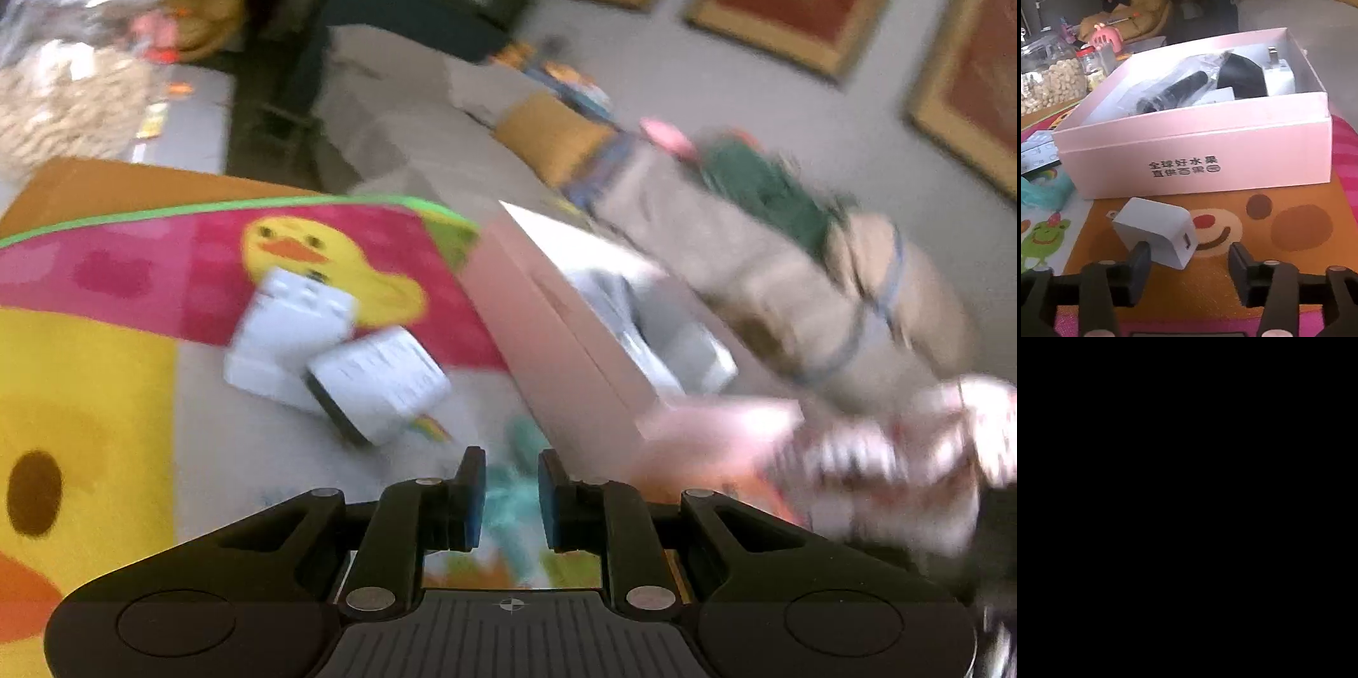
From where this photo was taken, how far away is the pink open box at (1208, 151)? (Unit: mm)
~196 millimeters.

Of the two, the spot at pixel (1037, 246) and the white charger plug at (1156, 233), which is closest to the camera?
The white charger plug at (1156, 233).

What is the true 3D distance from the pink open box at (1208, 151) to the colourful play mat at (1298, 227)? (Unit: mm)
~75 millimeters.

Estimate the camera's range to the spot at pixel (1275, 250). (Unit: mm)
~165 millimeters.

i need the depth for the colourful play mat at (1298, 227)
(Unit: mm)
~173 millimeters.

